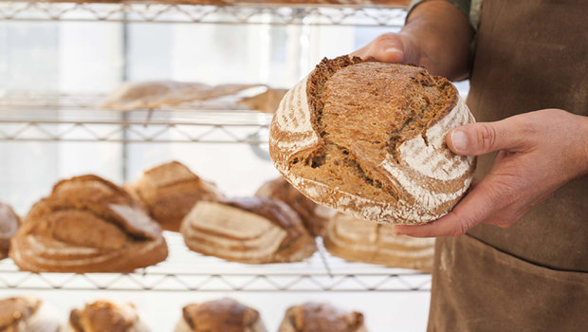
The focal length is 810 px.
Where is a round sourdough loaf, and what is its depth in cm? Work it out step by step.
Position in the image: (374, 141)
Edge pixels: (277, 113), (472, 170)
Apparent span = √((472 − 277)² + (170 − 113)²) = 203 px
Actual span ≈ 18.5 cm
Distance = focal length × actual span / apparent span = 810 × 18.5 / 203 = 73.8 cm
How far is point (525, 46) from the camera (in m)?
0.885
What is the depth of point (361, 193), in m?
0.708
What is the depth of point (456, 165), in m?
0.748
